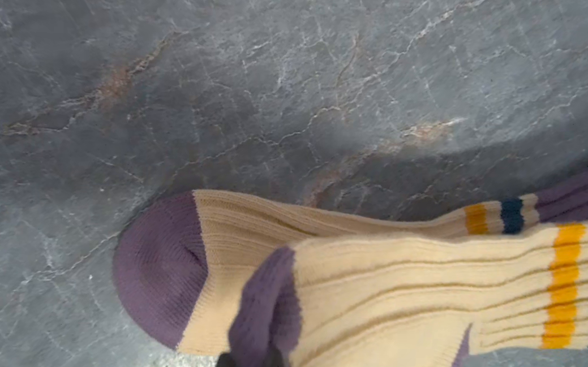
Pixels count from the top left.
<question>Depth of pixel (254, 143) from the viewer?</question>
<answer>about 7.5 in</answer>
<question>Tell me if pixel (237, 150) is beyond 12 in from the camera.</question>
<answer>no</answer>
<question>Could you estimate how far pixel (257, 35) is from the camera?</question>
<answer>about 7.3 in</answer>
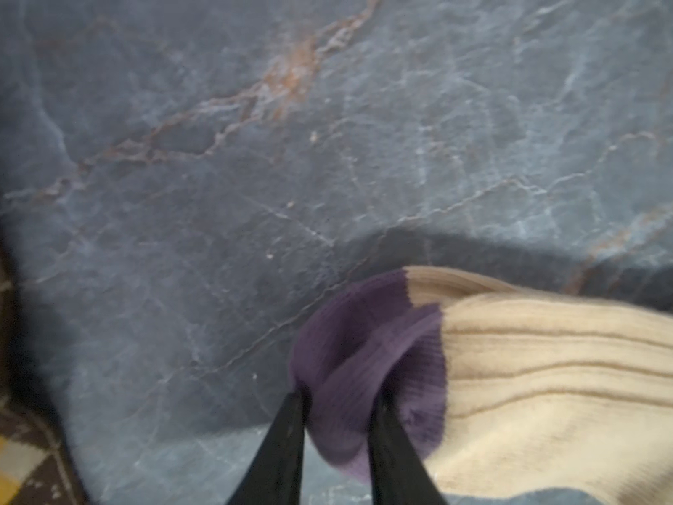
<question>Depth of pixel (22, 379) from the viewer?</question>
<answer>about 3.3 in</answer>
<question>Tell me if pixel (55, 294) is beyond 5.8 in from the camera.</question>
<answer>no</answer>
<question>Could you estimate how far pixel (566, 41) is from the camera?</question>
<answer>about 3.2 in</answer>
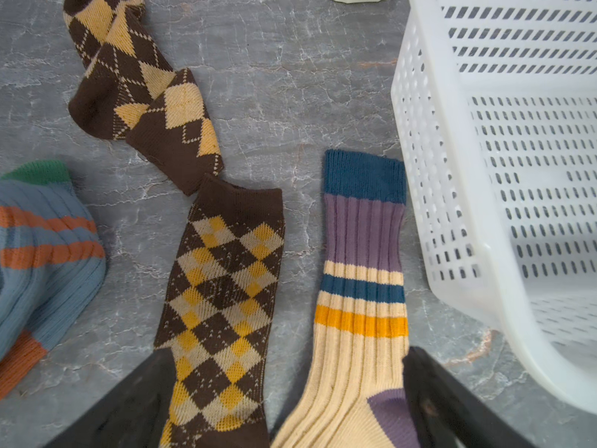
<question>Depth of pixel (252, 254) from the viewer?</question>
<answer>about 7.5 in</answer>
<question>Tell me if pixel (330, 362) is beyond 3 in from the camera.</question>
<answer>yes</answer>
<question>Could you estimate how far pixel (405, 287) is from the camera?</question>
<answer>about 8.4 in</answer>
